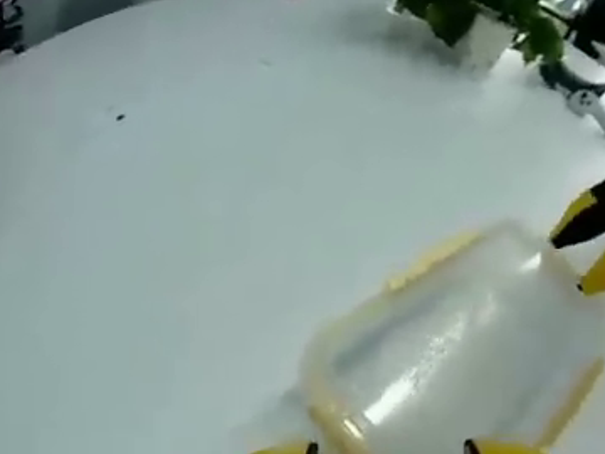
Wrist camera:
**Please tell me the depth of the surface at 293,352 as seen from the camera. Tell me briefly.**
Estimated at 21.3 cm.

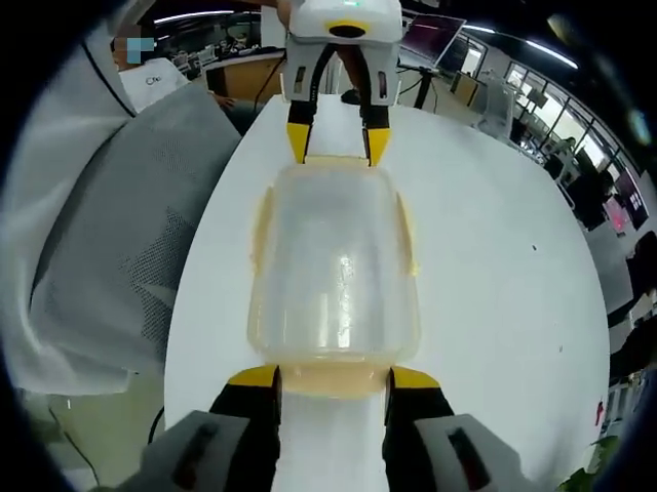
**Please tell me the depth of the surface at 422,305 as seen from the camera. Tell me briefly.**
Estimated at 22.6 cm.

